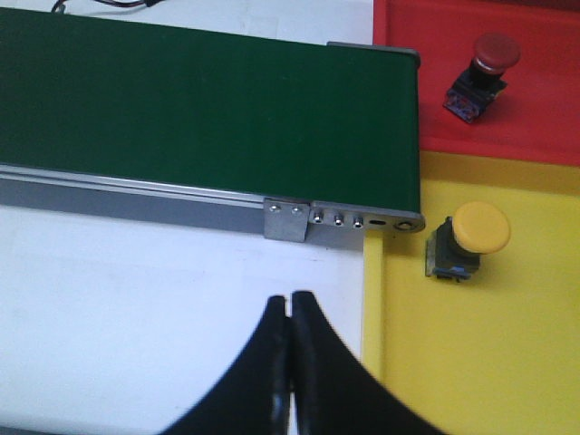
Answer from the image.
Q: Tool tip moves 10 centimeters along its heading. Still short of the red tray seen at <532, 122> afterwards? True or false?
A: True
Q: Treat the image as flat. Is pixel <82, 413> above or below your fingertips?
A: Below
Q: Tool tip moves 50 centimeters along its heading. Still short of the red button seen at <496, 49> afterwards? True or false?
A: False
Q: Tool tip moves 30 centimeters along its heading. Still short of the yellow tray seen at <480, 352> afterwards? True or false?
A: False
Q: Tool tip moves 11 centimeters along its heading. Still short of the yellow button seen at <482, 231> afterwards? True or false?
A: True
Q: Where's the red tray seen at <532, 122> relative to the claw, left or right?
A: right
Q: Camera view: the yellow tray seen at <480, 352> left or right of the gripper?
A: right
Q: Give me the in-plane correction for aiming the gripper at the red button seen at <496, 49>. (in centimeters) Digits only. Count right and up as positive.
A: (16.7, 6.2)
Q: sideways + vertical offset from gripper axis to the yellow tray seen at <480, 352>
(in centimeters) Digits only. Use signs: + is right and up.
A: (14.0, -14.8)
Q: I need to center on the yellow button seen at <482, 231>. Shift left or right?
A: right
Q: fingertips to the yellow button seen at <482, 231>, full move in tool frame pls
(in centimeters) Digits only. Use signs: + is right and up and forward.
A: (12.6, -4.9, 17.7)
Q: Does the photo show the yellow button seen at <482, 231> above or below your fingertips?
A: Above
